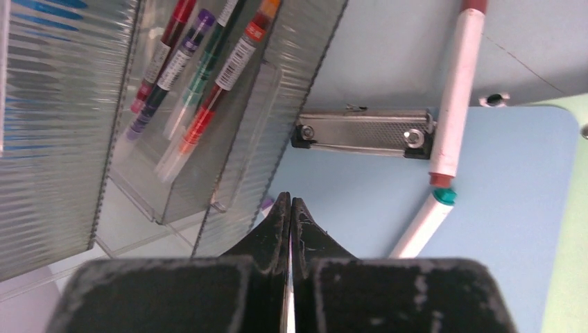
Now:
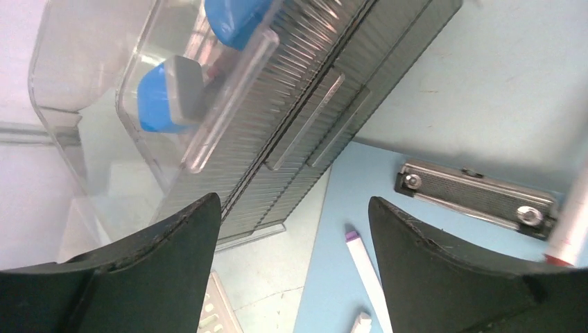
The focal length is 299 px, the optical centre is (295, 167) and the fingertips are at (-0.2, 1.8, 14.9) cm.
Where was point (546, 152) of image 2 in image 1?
[420, 71]
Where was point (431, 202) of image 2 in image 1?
[327, 149]
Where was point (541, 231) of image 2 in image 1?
[423, 150]
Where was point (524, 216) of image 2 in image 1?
[409, 140]
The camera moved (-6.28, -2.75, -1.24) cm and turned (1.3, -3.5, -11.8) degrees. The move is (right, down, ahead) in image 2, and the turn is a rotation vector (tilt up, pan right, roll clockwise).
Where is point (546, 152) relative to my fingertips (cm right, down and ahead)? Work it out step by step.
Same point in image 1: (420, 71)
Lens distortion: small
Corrected for the turn = (420, 71) rotated by (-1.3, 3.5, 11.8) degrees = (458, 106)
Parallax in x = 458 − 546 = -88 px
Pixels from centre = 458 − 295 = 163 px
Depth = (focal length × move right − pixels from centre × move ahead) ÷ parallax = (299 × (-6.28) − 163 × (-1.24)) ÷ (-88) = (-1877.72 − (-202.12)) ÷ (-88) = -1675.6 ÷ (-88) = 19.0 cm
Right of the camera ≈ 16.1 cm
Down from the camera ≈ -0.9 cm
From the fingertips = (right, down, depth) − fingertips = (16.1, -0.9, 19.0) − (-0.2, 1.8, 14.9) = (16.3, -2.7, 4.1) cm
If I closed now, would that point be between the fingertips? no
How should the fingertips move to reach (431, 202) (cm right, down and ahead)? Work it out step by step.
Same point in image 1: (327, 149)
Lens distortion: small
Corrected for the turn = (327, 149) rotated by (-1.3, 3.5, 11.8) degrees = (348, 164)
Parallax in x = 348 − 431 = -83 px
Pixels from centre = 348 − 295 = 53 px
Depth = (focal length × move right − pixels from centre × move ahead) ÷ parallax = (299 × (-6.28) − 53 × (-1.24)) ÷ (-83) = (-1877.72 − (-65.72)) ÷ (-83) = -1812 ÷ (-83) = 21.8 cm
Right of the camera = (x − centre x) × depth ÷ focal length = (431 − 295) × 21.8 ÷ 299 = 9.9 cm
Down from the camera = (y − centre y) × depth ÷ focal length = (202 − 167) × 21.8 ÷ 299 = 2.6 cm
From the fingertips = (right, down, depth) − fingertips = (9.9, 2.6, 21.8) − (-0.2, 1.8, 14.9) = (10.1, 0.8, 6.9) cm
If I closed now, would that point be between the fingertips? no
